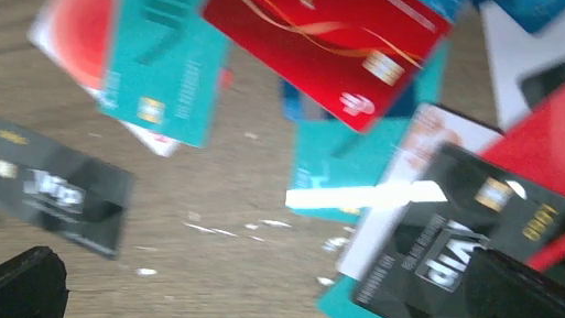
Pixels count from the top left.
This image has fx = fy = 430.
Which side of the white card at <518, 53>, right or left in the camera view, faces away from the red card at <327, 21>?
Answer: right
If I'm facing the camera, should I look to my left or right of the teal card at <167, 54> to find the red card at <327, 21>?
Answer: left
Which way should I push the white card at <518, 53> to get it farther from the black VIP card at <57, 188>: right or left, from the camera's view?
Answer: right
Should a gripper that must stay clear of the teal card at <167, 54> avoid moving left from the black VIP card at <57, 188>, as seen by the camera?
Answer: no
